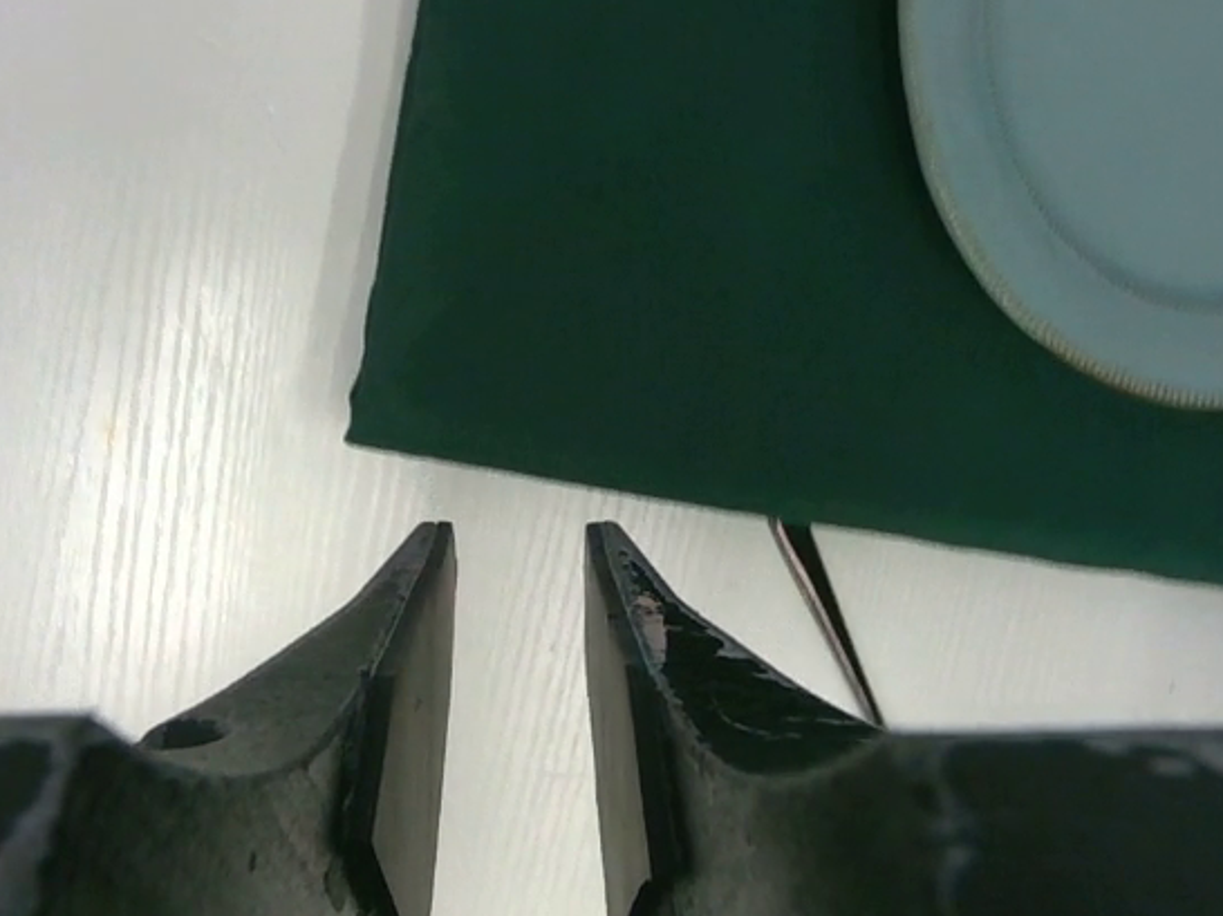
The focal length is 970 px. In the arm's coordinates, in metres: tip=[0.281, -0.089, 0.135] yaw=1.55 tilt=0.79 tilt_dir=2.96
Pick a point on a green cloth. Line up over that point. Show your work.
Green cloth: pixel (684, 314)
Where the gripper would land: (456, 444)
Offset right in the image ≈ 0.063 m
Offset up in the image ≈ 0.034 m
Image right, in the arm's axes = (cos(yaw), sin(yaw)) = (cos(1.55), sin(1.55)) = (0.021, 1.000)
Image up, in the arm's axes = (-sin(yaw), cos(yaw)) = (-1.000, 0.021)
Move = offset right × image right + offset up × image up = 0.063 × (0.021, 1.000) + 0.034 × (-1.000, 0.021) = (-0.033, 0.064) m
Target = tip + move = (0.281, -0.089) + (-0.033, 0.064) = (0.248, -0.025) m
Length of the move = √((-0.033)² + 0.064²) = 0.072 m
Lined up to begin with (within 0.02 m)? 0.072 ≥ 0.02, so no
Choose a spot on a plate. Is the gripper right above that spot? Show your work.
Plate: pixel (1183, 36)
Where the gripper would land: (456, 444)
Offset right in the image ≈ 0.209 m
Offset up in the image ≈ 0.112 m
Image right, in the arm's axes = (cos(yaw), sin(yaw)) = (cos(1.55), sin(1.55)) = (0.021, 1.000)
Image up, in the arm's axes = (-sin(yaw), cos(yaw)) = (-1.000, 0.021)
Move = offset right × image right + offset up × image up = 0.209 × (0.021, 1.000) + 0.112 × (-1.000, 0.021) = (-0.108, 0.211) m
Target = tip + move = (0.281, -0.089) + (-0.108, 0.211) = (0.173, 0.122) m
Length of the move = √((-0.108)² + 0.211²) = 0.237 m
Lined up (within 0.02 m)? 0.237 ≥ 0.02, so no
